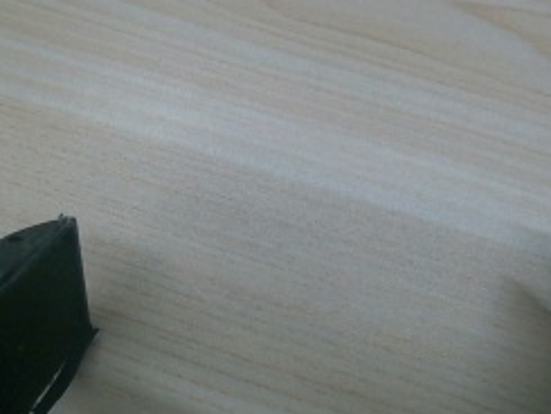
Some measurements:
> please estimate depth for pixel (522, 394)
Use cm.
The camera is 9.0 cm from pixel (522, 394).
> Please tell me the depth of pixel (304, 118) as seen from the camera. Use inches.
The depth is 4.7 in.
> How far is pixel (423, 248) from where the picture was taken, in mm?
Roughly 103 mm from the viewpoint.
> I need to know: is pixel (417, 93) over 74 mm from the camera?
Yes
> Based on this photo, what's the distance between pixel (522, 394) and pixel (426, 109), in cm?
approx 6.7 cm
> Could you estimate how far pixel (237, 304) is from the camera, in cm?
Close to 9.8 cm.
